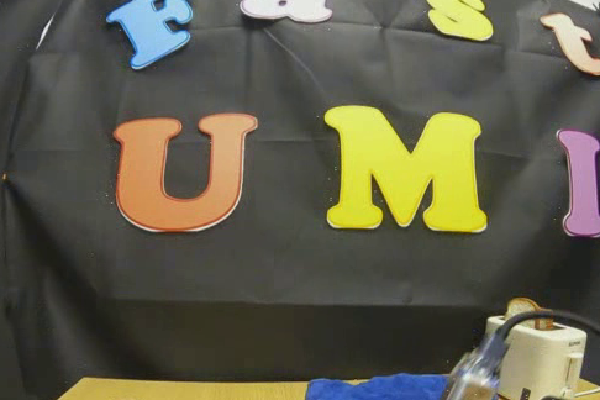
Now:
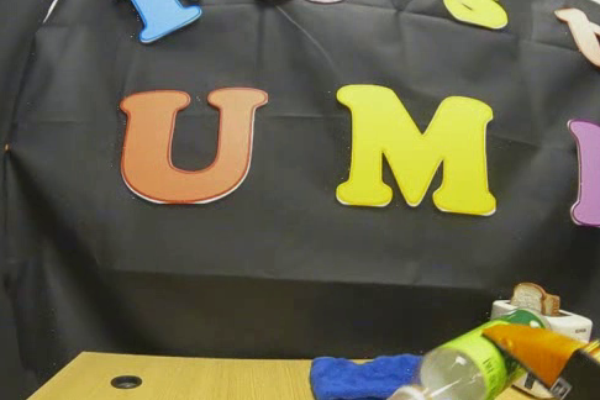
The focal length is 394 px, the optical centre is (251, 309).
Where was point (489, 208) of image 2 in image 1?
[480, 224]
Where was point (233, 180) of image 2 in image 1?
[226, 207]
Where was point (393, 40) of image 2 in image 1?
[379, 58]
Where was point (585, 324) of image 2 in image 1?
[579, 336]
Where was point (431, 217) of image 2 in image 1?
[422, 237]
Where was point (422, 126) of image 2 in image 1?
[410, 145]
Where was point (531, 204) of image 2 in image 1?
[522, 218]
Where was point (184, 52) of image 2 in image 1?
[174, 78]
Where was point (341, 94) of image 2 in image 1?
[329, 116]
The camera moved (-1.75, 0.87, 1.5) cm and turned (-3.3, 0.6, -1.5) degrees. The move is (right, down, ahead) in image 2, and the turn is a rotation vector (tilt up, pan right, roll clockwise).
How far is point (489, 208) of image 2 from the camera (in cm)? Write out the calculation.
Match in image 1: (480, 224)
Lens distortion: too large to triangulate
Depth ≈ 68.3 cm
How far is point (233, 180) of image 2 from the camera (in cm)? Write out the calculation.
Match in image 1: (226, 207)
Lens distortion: too large to triangulate
Depth ≈ 73.4 cm
